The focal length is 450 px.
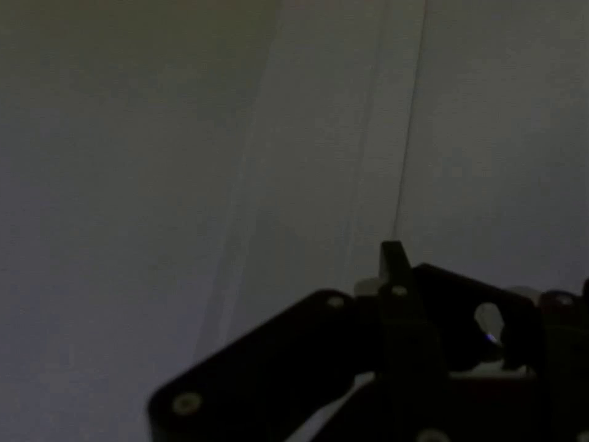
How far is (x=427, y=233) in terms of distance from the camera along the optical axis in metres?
0.212

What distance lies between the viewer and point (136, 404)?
9.56 inches

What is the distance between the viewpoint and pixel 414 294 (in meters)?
0.125

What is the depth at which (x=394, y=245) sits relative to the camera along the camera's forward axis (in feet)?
0.532

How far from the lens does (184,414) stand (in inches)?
3.27

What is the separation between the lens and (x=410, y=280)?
0.438 feet

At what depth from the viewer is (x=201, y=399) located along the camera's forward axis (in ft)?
0.285

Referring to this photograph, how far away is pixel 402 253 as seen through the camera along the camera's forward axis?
0.507ft

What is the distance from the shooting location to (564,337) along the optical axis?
0.104 m

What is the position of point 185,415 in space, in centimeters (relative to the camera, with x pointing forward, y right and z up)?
(8.3, -2.0, -3.5)
